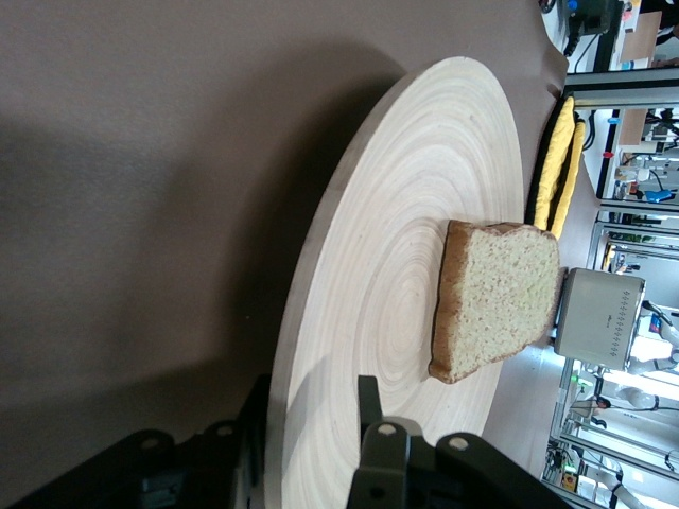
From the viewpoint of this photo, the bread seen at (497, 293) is 31.5 cm away.
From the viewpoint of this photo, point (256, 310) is 17.6 cm away.
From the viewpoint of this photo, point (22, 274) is 10.6 cm away.
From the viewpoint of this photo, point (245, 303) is 17.1 cm away.
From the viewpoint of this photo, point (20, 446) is 11.2 cm away.
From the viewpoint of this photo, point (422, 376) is 30.2 cm away.
